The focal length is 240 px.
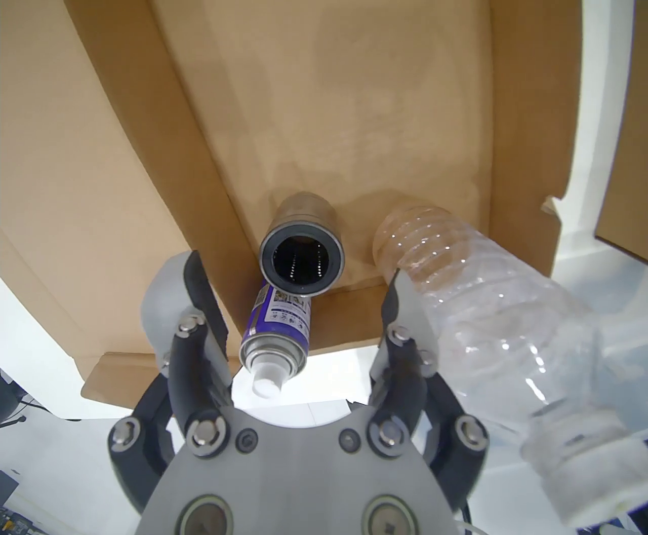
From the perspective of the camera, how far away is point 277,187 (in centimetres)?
19.4

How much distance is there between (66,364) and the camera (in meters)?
0.333

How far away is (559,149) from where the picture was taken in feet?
0.391

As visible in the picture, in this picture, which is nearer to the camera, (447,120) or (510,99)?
(510,99)

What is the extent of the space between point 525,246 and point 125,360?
0.356 metres

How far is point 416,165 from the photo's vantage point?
0.181m

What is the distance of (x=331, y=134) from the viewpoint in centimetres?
17.3

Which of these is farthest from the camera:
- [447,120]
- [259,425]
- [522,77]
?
[447,120]

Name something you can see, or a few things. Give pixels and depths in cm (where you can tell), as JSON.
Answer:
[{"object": "metal sleeve bearing", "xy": [302, 258]}, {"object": "spray can", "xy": [278, 324], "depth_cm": 14.8}, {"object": "clear plastic bottle", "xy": [481, 304]}]

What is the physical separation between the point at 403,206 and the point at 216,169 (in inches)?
5.89

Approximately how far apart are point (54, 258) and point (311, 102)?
0.247m

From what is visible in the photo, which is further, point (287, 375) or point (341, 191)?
point (341, 191)

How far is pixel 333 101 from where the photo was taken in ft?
0.535

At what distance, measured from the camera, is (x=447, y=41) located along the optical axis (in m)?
0.142

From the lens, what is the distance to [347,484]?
2.04 inches

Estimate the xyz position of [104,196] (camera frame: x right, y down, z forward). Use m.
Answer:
(-0.127, -0.047, 0.147)

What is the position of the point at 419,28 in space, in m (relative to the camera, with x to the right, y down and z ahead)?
(0.071, -0.151, 0.140)

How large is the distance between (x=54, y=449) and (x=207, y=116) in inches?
130.36
